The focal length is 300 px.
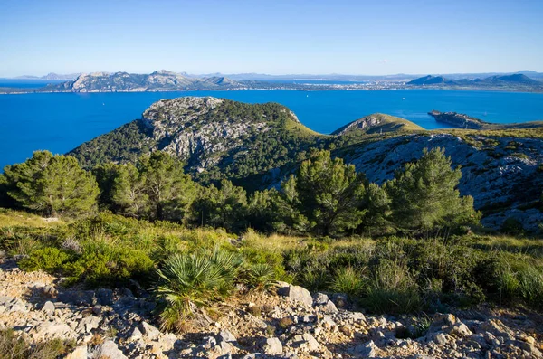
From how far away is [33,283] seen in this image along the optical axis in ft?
19.7

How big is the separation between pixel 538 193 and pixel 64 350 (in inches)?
1438

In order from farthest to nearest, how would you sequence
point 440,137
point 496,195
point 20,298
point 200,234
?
point 440,137 > point 496,195 > point 200,234 > point 20,298

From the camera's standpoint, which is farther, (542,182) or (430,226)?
(542,182)

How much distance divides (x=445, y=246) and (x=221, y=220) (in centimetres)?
2068

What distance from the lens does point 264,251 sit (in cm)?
914

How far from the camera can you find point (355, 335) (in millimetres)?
4918

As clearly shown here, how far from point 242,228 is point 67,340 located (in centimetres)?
2212

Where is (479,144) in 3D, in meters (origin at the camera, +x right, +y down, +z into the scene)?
(30.48, -5.18, 44.47)

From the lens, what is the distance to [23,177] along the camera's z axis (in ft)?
85.9

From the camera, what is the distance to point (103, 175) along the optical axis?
32.7 metres

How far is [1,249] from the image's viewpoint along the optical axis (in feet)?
26.9

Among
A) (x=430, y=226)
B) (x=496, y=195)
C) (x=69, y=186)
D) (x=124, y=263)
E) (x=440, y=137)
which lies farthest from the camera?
(x=440, y=137)

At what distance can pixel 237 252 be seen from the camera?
7926mm

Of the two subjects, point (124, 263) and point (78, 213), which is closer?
point (124, 263)

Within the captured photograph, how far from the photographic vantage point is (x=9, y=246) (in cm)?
815

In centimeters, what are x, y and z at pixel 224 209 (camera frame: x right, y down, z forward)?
(-414, 265, 2692)

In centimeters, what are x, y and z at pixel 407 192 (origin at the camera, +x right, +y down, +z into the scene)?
(843, 78, 1877)

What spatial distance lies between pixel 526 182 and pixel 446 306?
111ft

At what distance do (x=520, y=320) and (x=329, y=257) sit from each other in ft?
13.8

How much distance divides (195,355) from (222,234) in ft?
36.7

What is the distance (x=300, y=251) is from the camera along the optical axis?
9.52 meters

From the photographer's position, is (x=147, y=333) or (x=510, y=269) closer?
(x=147, y=333)
